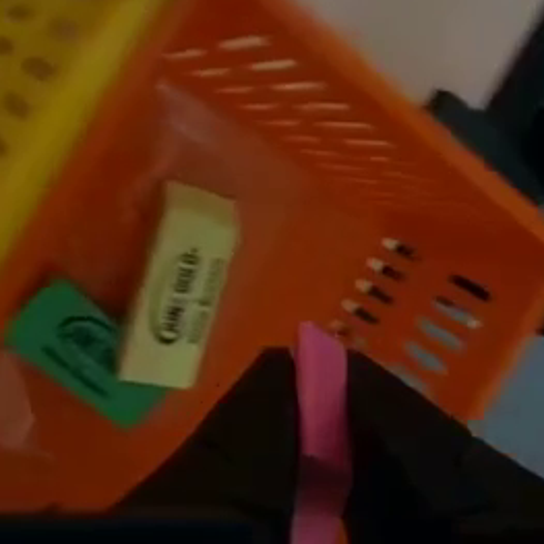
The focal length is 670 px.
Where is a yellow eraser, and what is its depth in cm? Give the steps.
Pixel: (172, 317)
Opposite edges: (154, 384), (207, 193)
Span in the image = √((207 - 154)² + (384 - 193)²) = 198 px
Real span ≈ 5.1 cm
Distance from the camera = focal length × real span / span in the image = 670 × 5.1 / 198 = 17.3 cm
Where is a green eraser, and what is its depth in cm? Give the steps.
Pixel: (61, 336)
Opposite edges: (63, 386), (117, 326)
Span in the image = √((117 - 63)² + (386 - 326)²) = 81 px
Real span ≈ 2.0 cm
Distance from the camera = focal length × real span / span in the image = 670 × 2.0 / 81 = 16.5 cm
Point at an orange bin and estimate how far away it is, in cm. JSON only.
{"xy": [398, 251], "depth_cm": 19.5}
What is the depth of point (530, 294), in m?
0.159
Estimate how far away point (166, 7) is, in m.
0.099
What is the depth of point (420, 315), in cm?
17.9
